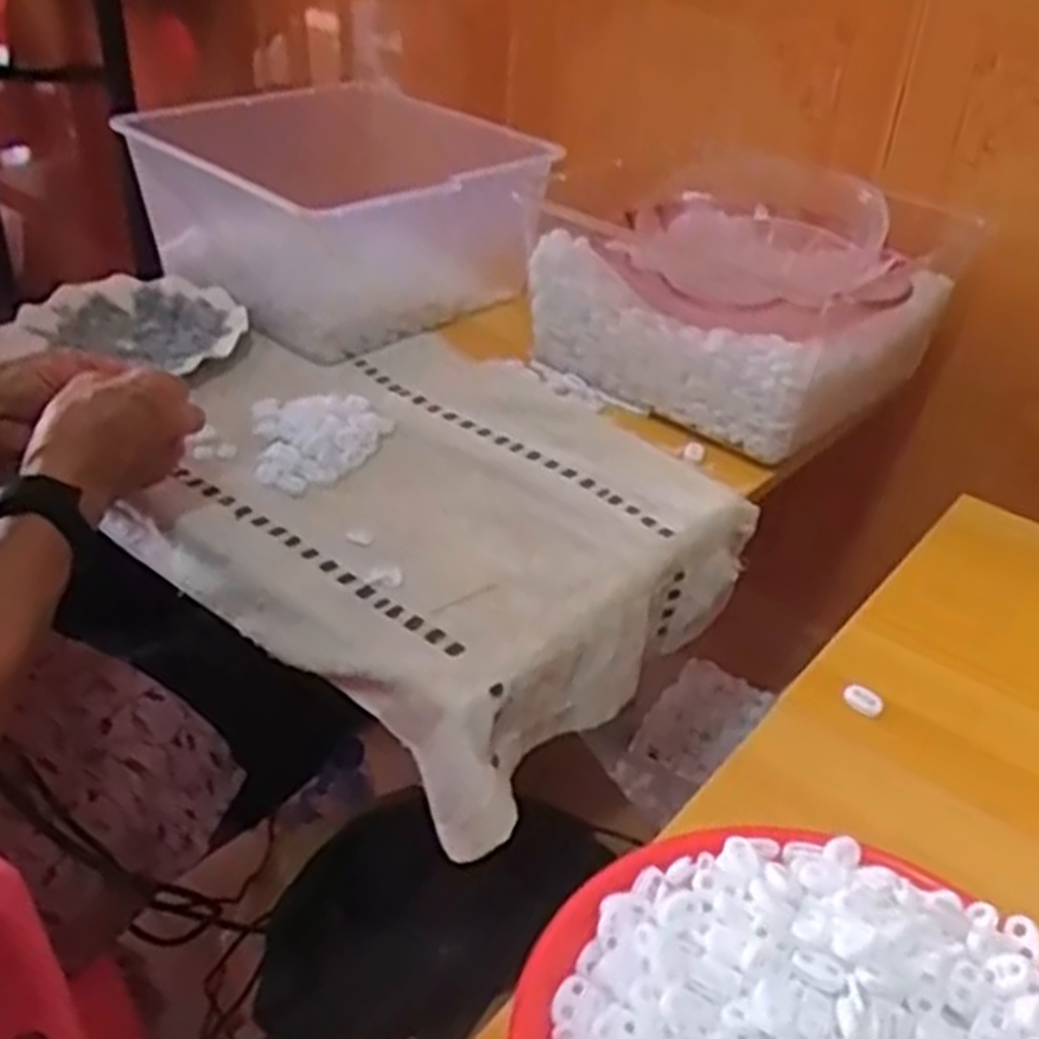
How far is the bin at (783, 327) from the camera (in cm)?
89.3
